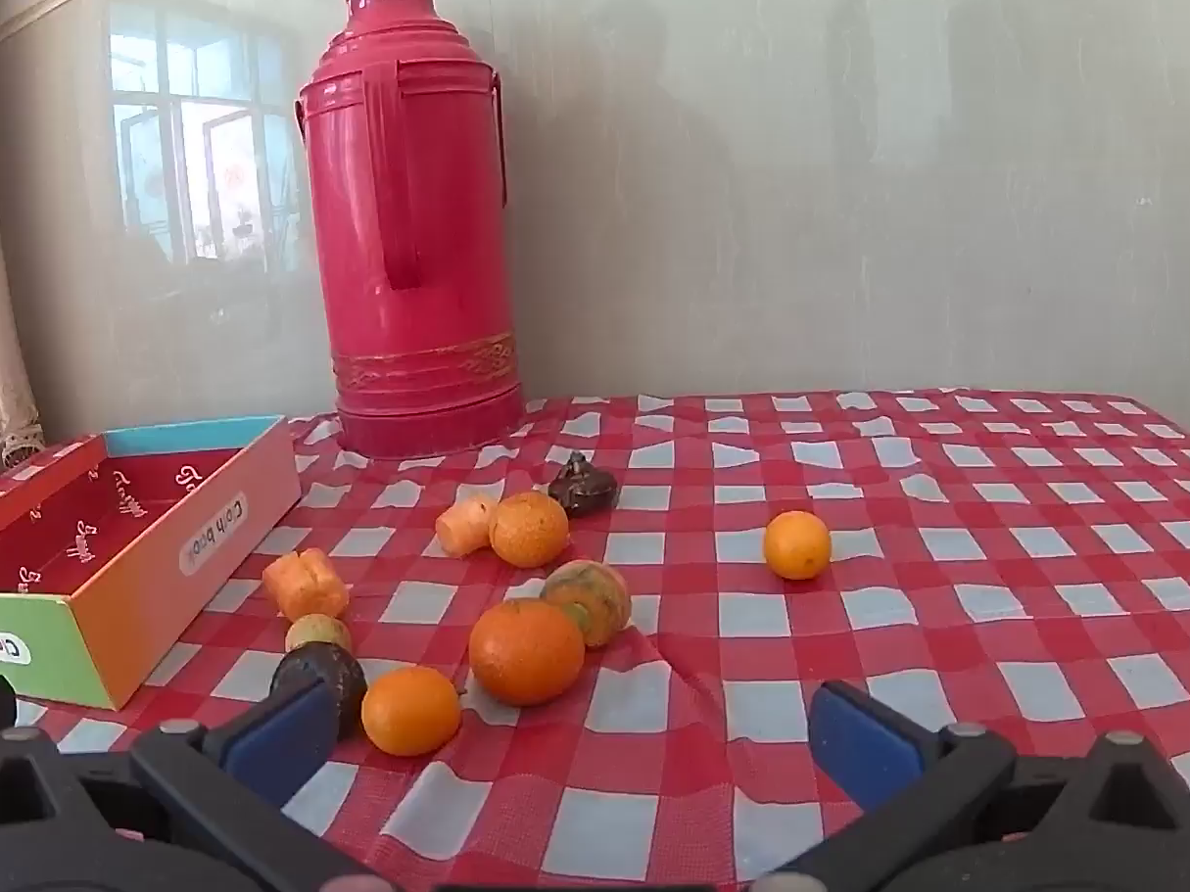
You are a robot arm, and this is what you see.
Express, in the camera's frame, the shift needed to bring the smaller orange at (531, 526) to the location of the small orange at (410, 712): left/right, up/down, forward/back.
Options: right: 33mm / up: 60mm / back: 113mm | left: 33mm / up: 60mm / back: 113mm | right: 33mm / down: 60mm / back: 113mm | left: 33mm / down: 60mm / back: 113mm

left: 33mm / down: 60mm / back: 113mm

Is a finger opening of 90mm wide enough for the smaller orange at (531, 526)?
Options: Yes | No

Yes

